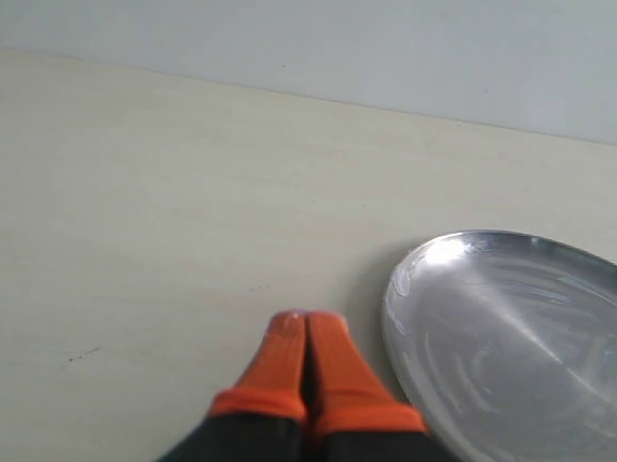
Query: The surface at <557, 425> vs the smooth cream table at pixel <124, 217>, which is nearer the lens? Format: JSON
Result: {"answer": "surface at <557, 425>"}
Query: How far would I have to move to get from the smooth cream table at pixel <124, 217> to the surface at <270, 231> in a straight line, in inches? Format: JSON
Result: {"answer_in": 4.2}
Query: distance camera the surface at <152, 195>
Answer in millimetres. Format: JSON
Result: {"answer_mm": 417}
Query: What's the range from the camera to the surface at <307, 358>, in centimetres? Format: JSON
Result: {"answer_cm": 10.0}
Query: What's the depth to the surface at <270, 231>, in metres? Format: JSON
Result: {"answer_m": 0.406}
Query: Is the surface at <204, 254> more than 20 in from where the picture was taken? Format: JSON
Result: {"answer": false}
